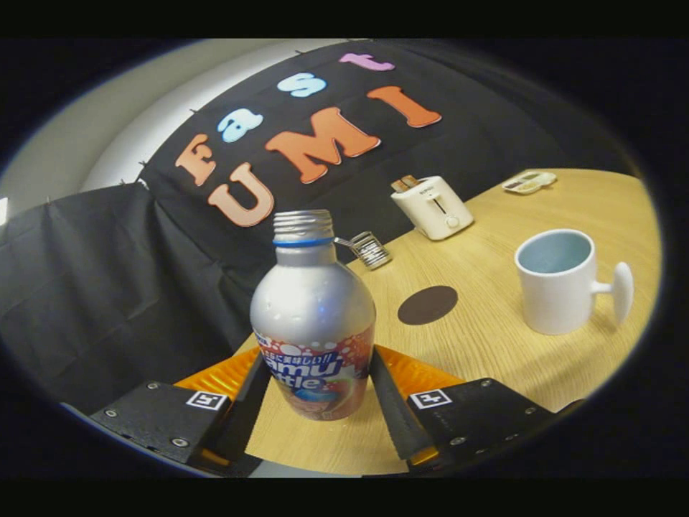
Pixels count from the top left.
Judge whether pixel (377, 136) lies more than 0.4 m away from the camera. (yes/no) Yes.
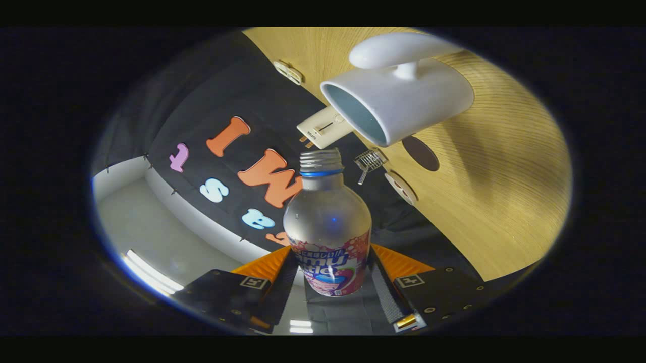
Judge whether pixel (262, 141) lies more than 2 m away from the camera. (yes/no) No.
